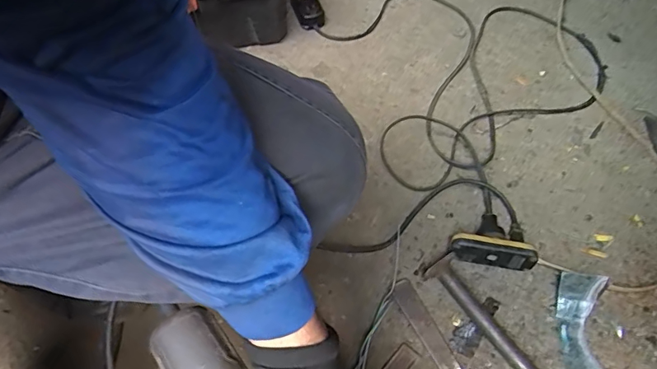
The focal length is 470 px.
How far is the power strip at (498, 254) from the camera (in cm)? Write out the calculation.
Edge pixels: (449, 244), (538, 259)
Real size ≈ 12.2 cm
Apparent size = √((538 − 449)² + (259 − 244)²) = 90 px
Depth = focal length × real size ÷ apparent size = 470 × 12.2 ÷ 90 = 63.7 cm
